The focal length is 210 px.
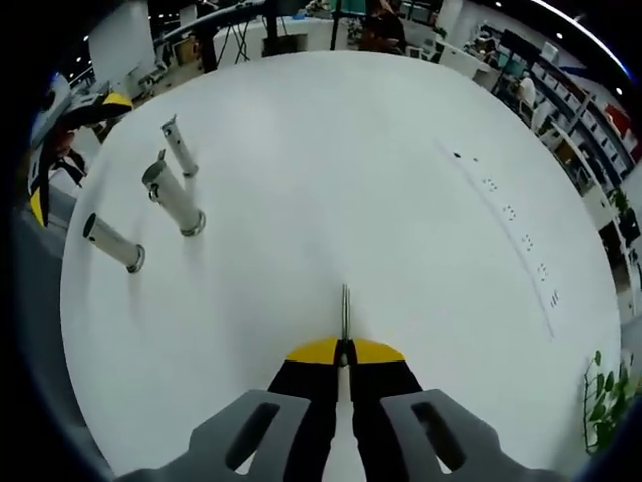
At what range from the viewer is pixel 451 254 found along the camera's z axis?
0.519 ft

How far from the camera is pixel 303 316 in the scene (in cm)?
12.8

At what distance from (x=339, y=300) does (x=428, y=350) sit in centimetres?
7.3

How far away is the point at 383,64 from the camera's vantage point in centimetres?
37.4

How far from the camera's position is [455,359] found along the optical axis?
4.78 inches

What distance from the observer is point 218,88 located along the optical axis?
0.264 meters

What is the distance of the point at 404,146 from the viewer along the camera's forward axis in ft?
0.697

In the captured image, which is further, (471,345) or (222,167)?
(222,167)

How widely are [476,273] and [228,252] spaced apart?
0.201m

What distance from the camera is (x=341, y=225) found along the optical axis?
0.159 meters

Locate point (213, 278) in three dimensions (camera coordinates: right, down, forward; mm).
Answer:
(-86, 24, 132)

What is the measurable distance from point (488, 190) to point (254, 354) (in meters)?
0.286

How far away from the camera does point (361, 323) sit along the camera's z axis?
13.0 cm

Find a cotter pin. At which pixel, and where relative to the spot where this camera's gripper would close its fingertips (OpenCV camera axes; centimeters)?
(344, 305), offset (0.2, -2.2, 0.8)

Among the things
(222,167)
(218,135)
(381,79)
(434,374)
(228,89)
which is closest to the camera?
(434,374)

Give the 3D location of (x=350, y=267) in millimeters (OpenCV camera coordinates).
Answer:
(11, 16, 146)

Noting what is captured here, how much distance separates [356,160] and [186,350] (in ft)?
0.707
